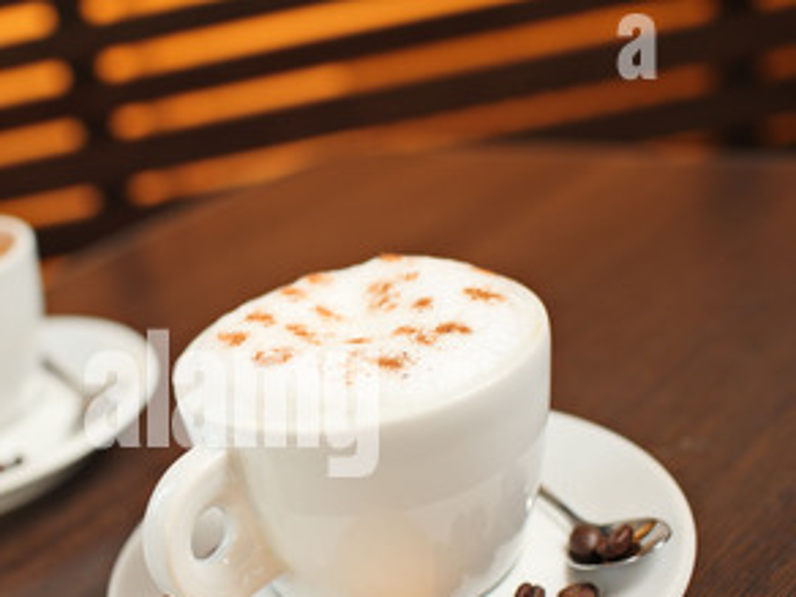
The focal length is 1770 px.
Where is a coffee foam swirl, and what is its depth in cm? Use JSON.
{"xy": [361, 339], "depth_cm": 46.6}
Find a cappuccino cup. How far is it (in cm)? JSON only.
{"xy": [355, 442], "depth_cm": 43.7}
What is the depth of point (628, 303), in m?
0.670
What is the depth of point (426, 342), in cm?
45.3
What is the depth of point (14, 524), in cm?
59.7
